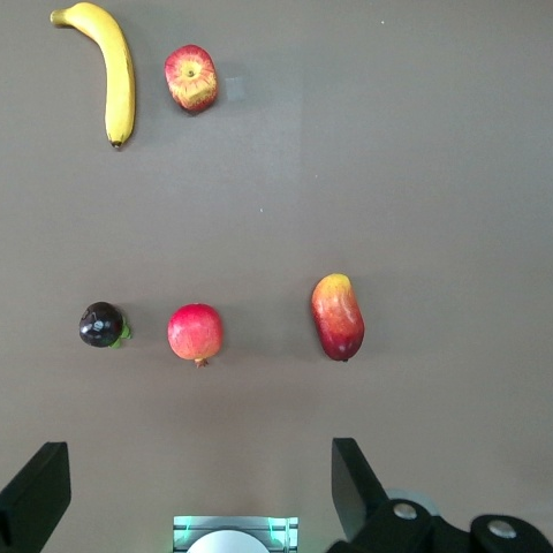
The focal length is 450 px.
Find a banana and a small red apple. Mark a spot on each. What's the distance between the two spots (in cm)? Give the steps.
Banana: pixel (88, 17), depth ≈ 56.7 cm
Small red apple: pixel (190, 75), depth ≈ 54.6 cm
Gap across the image ≈ 15.8 cm
Depth gap = 56.7 - 54.6 = 2.1 cm
Straight-line distance = sqrt(gap across the image^2 + depth gap^2) = sqrt(15.8^2 + 2.1^2) = 15.9 cm
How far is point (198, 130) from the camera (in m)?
0.61
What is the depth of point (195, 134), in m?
0.61
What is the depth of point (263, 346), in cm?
65.6
